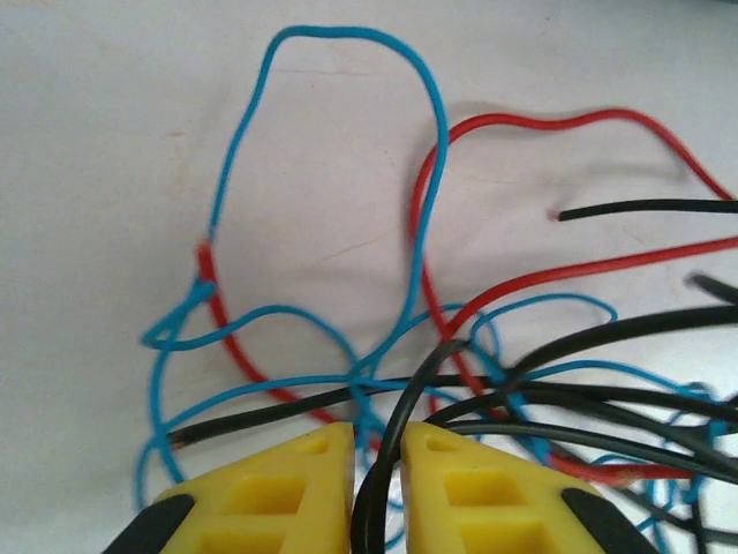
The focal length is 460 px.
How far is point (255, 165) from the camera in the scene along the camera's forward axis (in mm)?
111

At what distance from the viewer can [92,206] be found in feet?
0.32

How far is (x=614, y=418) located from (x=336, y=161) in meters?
0.09

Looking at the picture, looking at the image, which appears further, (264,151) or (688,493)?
(688,493)

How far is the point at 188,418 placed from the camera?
0.351ft

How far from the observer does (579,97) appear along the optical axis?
0.14m

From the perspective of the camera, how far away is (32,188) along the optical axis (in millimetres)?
95

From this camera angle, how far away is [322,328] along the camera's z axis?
0.12 metres

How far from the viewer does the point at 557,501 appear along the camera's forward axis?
60 mm

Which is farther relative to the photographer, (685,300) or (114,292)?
(685,300)

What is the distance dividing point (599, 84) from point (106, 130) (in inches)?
5.73

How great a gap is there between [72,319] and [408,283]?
3.19 inches

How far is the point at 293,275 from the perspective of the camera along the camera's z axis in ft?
0.38

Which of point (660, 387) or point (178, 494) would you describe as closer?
point (178, 494)

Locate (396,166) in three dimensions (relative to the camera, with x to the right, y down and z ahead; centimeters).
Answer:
(0.7, -3.0, 12.4)

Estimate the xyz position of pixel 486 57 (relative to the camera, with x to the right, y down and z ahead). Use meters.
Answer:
(0.034, -0.064, 0.132)

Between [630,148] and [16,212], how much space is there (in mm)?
176
